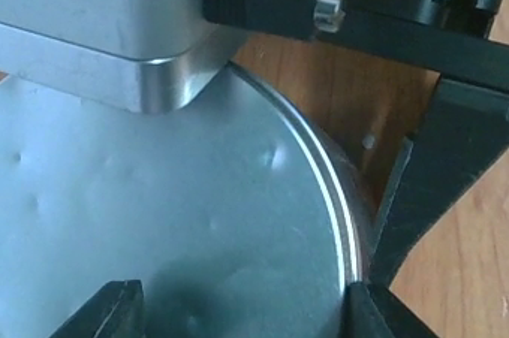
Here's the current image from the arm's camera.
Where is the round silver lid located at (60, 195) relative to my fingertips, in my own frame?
left 1.3in, then up 0.6in, then forward 0.6in
